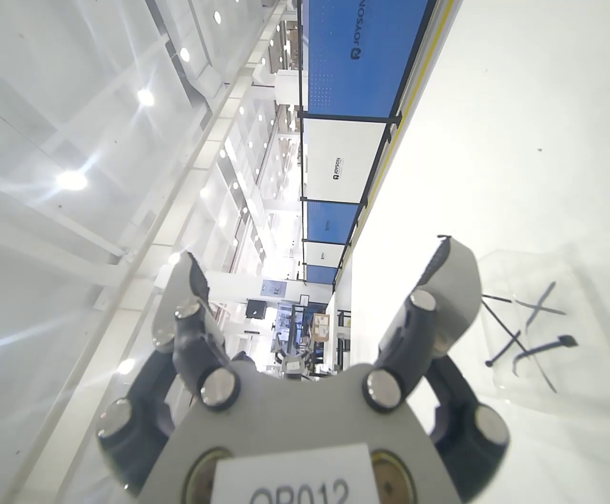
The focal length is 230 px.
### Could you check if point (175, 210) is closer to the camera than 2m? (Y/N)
N

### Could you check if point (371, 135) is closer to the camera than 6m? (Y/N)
Y

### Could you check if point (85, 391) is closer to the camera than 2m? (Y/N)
N

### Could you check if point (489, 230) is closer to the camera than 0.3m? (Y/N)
Y

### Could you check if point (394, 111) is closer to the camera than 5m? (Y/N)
Y

